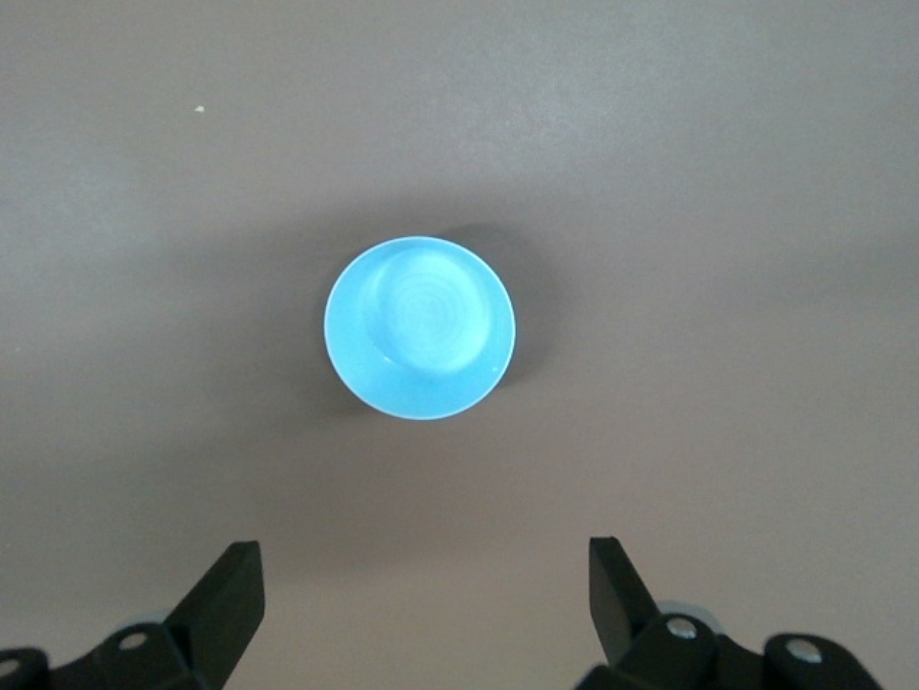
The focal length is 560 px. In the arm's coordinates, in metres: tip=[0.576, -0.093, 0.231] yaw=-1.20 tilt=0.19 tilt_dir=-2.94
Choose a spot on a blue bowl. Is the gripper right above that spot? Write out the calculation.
Blue bowl: at (420, 312)
Spot straight below the gripper: (454, 330)
Error right in the image ≈ -0.024 m
Error up in the image ≈ 0.014 m
Image right, in the arm's axes = (cos(yaw), sin(yaw)) = (cos(-1.20), sin(-1.20)) = (0.362, -0.932)
Image up, in the arm's axes = (-sin(yaw), cos(yaw)) = (0.932, 0.362)
Move = error right × image right + error up × image up = -0.024 × (0.362, -0.932) + 0.014 × (0.932, 0.362) = (0.004, 0.027) m
Goal = tip + move = (0.576, -0.093) + (0.004, 0.027) = (0.580, -0.066) m
Length of the move = √(0.004² + 0.027²) = 0.027 m
Lined up (within 0.02 m)? 0.027 ≥ 0.02, so no
